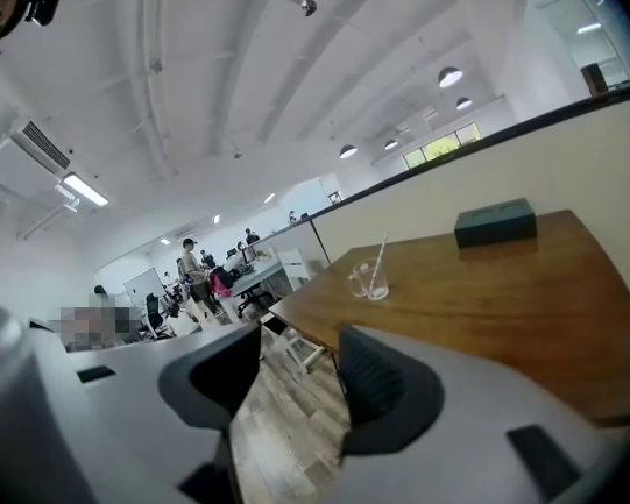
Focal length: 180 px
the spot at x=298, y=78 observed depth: 97.2 inches
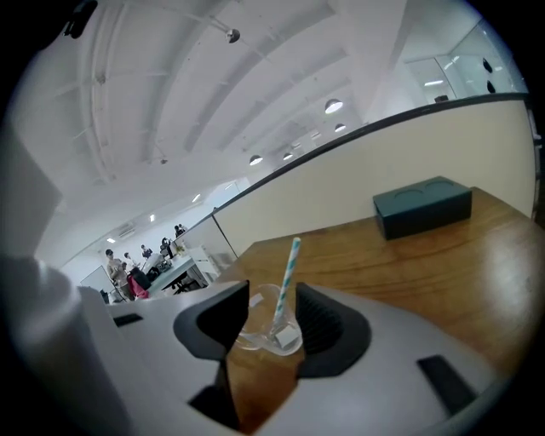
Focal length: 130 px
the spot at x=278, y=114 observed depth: 145.5 inches
